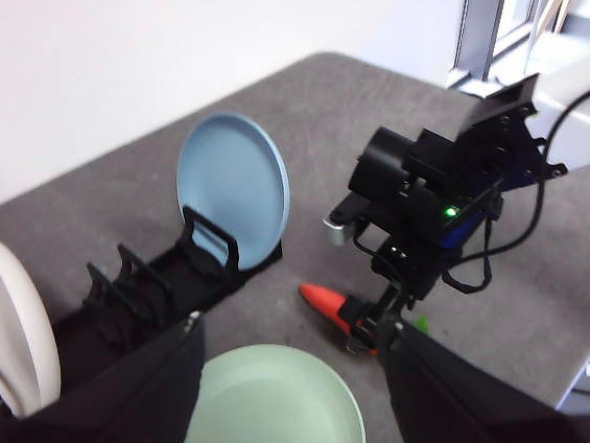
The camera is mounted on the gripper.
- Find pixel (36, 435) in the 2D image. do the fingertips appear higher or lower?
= Higher
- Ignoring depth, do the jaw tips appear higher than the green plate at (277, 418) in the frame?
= Yes
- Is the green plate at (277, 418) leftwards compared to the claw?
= Yes
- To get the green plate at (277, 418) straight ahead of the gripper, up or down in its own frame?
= down
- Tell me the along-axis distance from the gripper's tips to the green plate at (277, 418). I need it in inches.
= 10.4
